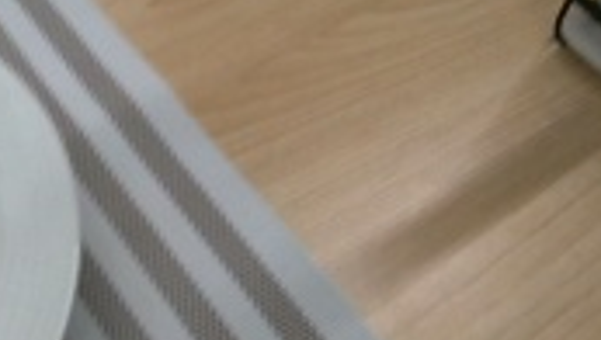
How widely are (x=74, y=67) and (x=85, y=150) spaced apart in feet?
0.13

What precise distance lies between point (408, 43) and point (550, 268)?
0.357 ft

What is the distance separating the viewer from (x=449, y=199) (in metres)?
0.27

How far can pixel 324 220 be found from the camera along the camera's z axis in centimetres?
26.4

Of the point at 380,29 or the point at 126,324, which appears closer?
the point at 126,324

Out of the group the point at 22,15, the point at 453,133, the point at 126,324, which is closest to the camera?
the point at 126,324

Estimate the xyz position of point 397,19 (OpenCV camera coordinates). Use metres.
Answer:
(0.039, -0.061, 0.321)

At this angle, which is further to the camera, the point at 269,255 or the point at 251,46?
the point at 251,46

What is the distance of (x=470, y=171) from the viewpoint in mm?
279

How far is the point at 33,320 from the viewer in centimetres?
20.0

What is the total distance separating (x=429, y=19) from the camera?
1.057ft

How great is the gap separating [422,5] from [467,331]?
14.6 cm

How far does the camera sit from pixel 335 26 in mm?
317

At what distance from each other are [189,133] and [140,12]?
0.222 ft

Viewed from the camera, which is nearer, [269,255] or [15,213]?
[15,213]

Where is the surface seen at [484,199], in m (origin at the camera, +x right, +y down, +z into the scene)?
(0.064, 0.011, 0.273)

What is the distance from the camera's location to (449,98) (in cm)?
29.9

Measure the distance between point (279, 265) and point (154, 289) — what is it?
4.2cm

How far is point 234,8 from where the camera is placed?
32.0 cm

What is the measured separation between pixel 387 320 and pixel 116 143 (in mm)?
117

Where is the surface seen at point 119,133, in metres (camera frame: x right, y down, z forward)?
(-0.067, -0.013, 0.279)

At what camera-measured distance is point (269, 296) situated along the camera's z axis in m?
0.24

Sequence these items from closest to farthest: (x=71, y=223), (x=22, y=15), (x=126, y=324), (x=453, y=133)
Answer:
(x=71, y=223)
(x=126, y=324)
(x=453, y=133)
(x=22, y=15)
